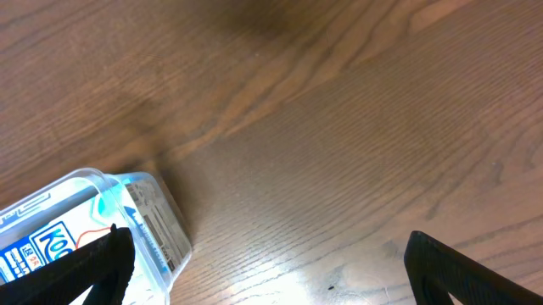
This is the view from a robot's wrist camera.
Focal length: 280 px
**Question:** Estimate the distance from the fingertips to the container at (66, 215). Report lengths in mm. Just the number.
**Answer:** 277

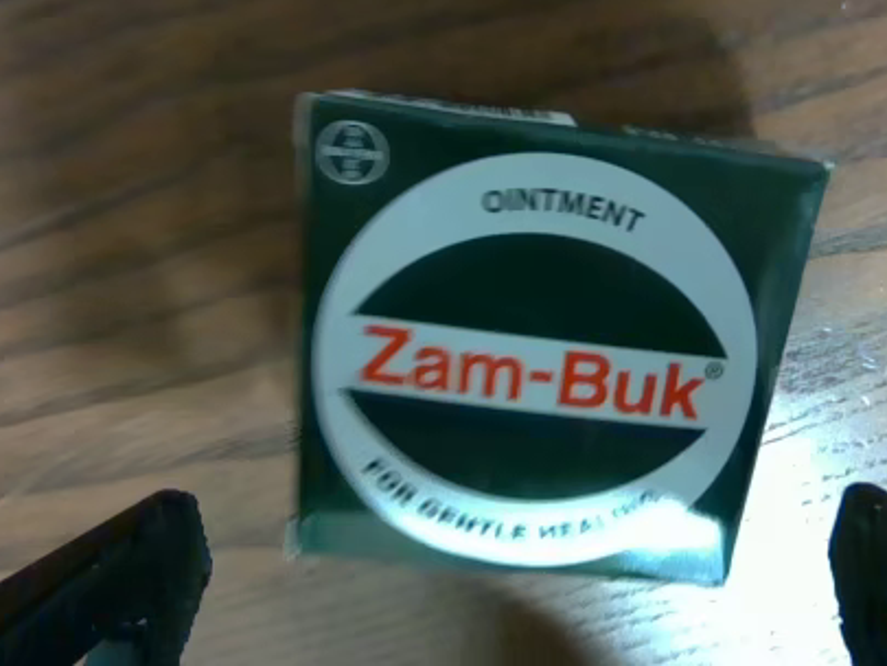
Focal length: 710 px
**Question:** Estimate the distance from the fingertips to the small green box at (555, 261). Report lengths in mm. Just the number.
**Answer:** 37

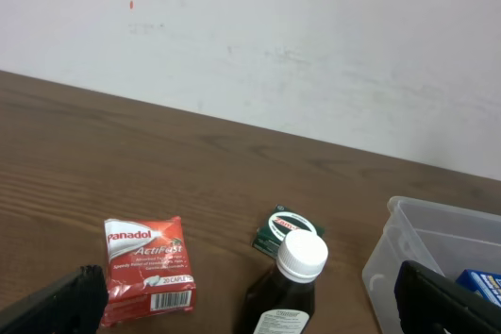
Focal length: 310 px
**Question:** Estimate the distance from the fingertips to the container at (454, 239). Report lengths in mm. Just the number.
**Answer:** 310

